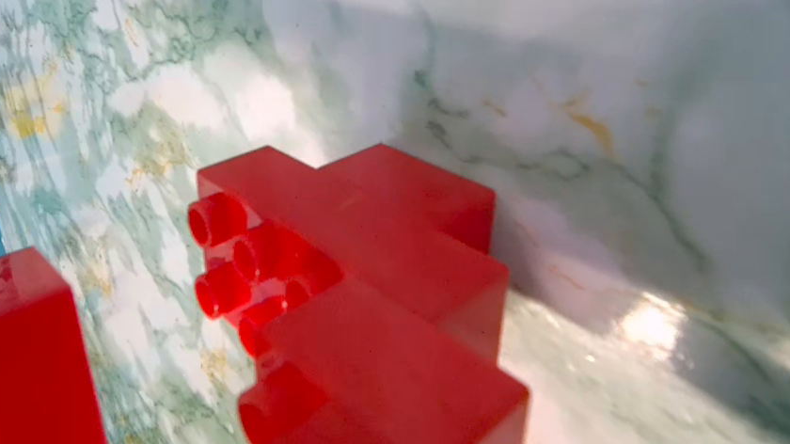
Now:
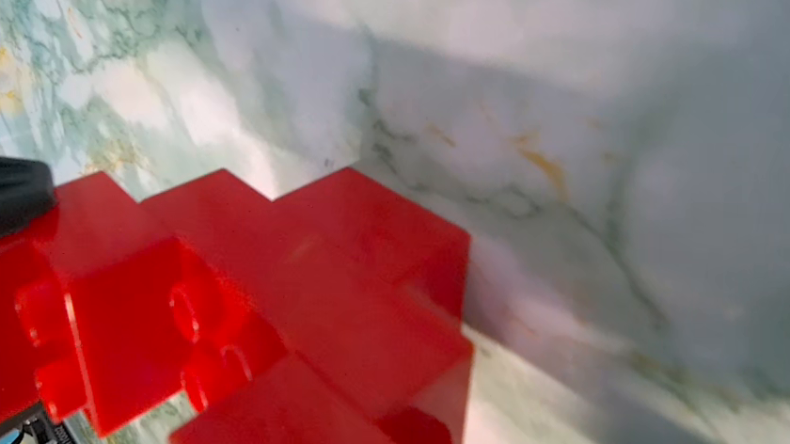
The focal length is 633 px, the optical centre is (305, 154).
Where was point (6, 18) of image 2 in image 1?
[60, 34]
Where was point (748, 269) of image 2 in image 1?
[782, 204]
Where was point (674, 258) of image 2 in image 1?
[715, 200]
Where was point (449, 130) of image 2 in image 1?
[502, 101]
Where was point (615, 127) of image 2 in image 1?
[659, 84]
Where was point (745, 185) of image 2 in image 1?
[778, 126]
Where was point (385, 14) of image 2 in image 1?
out of view
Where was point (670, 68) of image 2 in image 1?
[708, 26]
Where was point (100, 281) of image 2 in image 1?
moved
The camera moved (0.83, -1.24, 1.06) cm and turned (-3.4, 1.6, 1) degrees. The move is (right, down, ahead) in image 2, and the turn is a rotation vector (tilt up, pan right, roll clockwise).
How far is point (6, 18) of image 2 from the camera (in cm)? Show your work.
Same point in image 1: (60, 34)
Lens distortion: small
With the camera's turn undone = (60, 34) rotated by (3.4, -1.6, -1) degrees = (34, -2)
Shift in x = 34 - 6 = 28 px
Pixels from centre = 34 - 305 = -271 px
Depth = (focal length × move right - pixels from centre × move ahead) / shift = (633 × 0.83 - (-271) × 1.06) / 28 = (525.39 - (-287.26)) / 28 = 812.65 / 28 = 29.0 cm
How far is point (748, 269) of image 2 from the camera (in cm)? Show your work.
Same point in image 1: (782, 204)
Lens distortion: small
With the camera's turn undone = (782, 204) rotated by (3.4, -1.6, -1) degrees = (754, 158)
Shift in y = 158 - 269 = -111 px
Pixels from centre = 158 - 154 = 4 px
Depth = (focal length × move down - pixels from centre × move ahead) / shift = (633 × (-1.24) - 4 × 1.06) / (-111) = (-784.92 - 4.24) / (-111) = -789.16 / (-111) = 7.1 cm
